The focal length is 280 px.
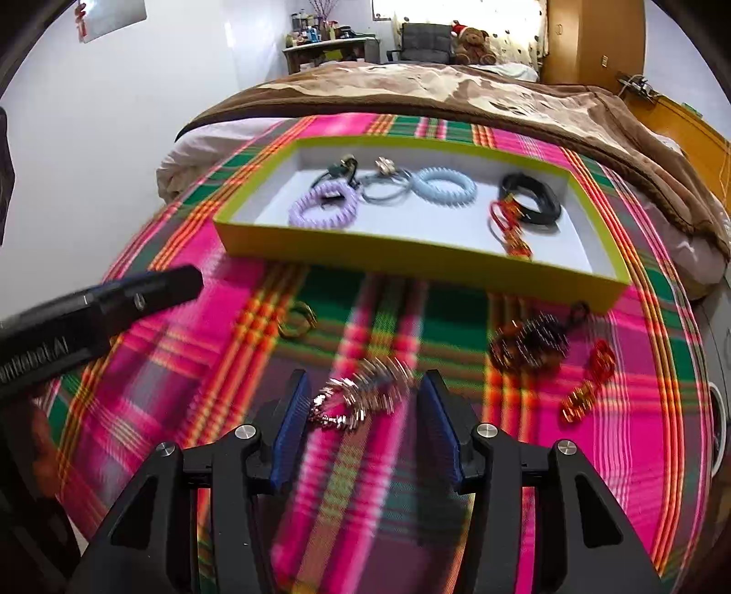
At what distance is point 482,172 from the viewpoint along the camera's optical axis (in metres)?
0.229

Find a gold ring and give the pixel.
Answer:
(297, 320)

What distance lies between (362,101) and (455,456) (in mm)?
614

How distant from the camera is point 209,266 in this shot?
0.191 meters

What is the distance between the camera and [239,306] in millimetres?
166

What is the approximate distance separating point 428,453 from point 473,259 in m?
0.098

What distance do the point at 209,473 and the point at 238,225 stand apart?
5.70 inches

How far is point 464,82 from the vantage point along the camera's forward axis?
2.813ft

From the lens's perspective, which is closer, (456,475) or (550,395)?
(456,475)

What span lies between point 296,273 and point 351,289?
0.040 meters

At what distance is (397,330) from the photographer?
0.490 ft

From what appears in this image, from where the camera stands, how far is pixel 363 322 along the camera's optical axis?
0.154 metres

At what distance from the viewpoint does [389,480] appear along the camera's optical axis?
0.105 meters

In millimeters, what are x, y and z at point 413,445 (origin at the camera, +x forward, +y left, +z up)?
(113, -23, -62)

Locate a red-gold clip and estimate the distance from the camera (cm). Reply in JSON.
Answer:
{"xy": [590, 384], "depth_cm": 10.8}

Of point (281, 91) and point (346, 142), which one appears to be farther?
point (281, 91)

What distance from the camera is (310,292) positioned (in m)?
0.169

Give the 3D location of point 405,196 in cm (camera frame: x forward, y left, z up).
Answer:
(21.7, -3.5, 9.1)

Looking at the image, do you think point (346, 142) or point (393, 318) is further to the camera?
point (346, 142)
